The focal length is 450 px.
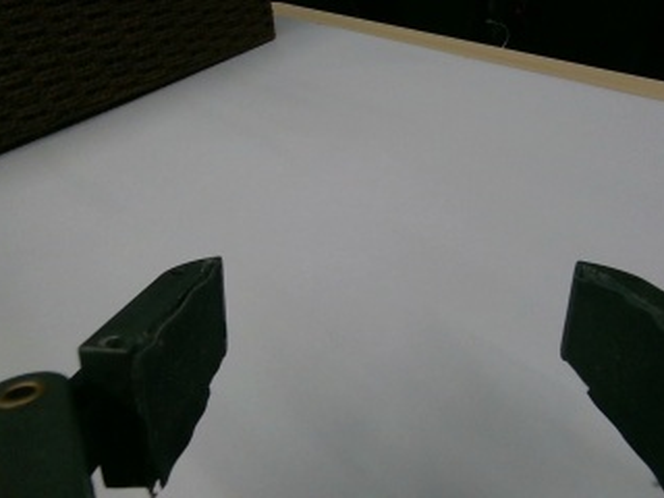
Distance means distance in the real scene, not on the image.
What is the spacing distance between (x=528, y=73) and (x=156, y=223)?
0.344m

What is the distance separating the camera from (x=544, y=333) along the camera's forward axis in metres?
0.205

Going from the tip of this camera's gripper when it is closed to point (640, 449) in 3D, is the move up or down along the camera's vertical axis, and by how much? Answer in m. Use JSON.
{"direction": "down", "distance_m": 0.028}

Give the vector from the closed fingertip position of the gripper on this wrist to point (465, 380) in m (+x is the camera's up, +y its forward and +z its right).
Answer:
(-0.050, 0.079, 0.044)

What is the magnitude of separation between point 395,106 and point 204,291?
1.072 ft

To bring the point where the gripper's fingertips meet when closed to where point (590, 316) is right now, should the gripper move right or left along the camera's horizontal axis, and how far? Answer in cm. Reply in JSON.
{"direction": "right", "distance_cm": 3.8}

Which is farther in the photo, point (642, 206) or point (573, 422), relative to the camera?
point (642, 206)

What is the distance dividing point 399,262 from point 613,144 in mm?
194

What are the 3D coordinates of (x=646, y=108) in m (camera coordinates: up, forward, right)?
(0.110, 0.343, 0.247)

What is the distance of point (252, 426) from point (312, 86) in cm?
32.4

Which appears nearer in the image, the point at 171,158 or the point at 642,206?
the point at 642,206

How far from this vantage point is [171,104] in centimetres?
41.1

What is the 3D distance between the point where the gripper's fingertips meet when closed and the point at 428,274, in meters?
0.131

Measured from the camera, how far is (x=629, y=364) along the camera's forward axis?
0.077 m

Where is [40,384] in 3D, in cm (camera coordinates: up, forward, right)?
(-1.9, 6.4, -4.0)

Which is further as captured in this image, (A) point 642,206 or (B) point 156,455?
(A) point 642,206

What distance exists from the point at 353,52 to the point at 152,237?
0.305m

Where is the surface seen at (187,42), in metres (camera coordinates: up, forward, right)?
(0.198, 0.436, -0.138)

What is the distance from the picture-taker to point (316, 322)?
0.221 metres

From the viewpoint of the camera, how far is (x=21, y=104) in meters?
0.355

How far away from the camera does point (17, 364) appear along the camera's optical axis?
0.218 metres

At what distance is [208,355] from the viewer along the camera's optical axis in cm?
8.8

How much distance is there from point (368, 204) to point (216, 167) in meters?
0.119

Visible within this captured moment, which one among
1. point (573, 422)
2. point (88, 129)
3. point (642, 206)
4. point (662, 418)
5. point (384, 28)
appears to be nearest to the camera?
point (662, 418)

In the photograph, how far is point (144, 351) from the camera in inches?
2.61

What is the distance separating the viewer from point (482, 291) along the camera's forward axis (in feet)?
0.740

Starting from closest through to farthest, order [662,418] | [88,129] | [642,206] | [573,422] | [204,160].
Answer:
[662,418] → [573,422] → [642,206] → [204,160] → [88,129]
